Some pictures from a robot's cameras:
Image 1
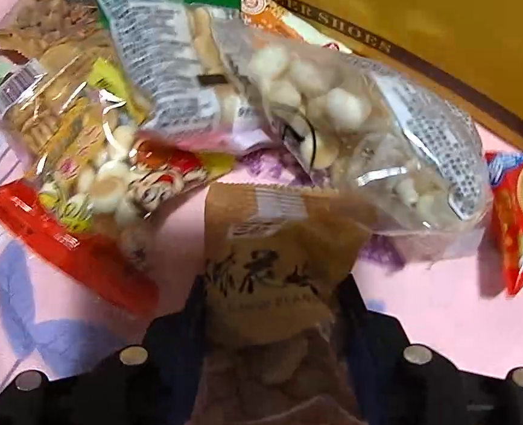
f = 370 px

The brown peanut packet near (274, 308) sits 3.8 inches from the camera.
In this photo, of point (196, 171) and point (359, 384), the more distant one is point (196, 171).
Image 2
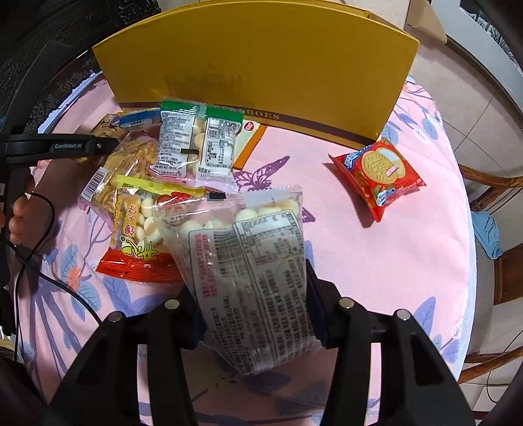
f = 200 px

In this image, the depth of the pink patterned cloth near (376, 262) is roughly 4.9 inches.
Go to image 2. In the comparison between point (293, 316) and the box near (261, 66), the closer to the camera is point (293, 316).
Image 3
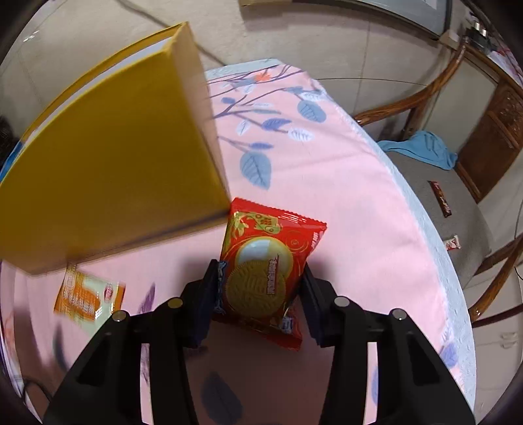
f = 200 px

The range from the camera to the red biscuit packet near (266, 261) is 4.1 inches.
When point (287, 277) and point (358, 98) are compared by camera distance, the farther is point (358, 98).
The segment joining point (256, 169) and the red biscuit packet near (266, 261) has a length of 3.5 inches.
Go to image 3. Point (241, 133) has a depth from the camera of 7.7 inches.
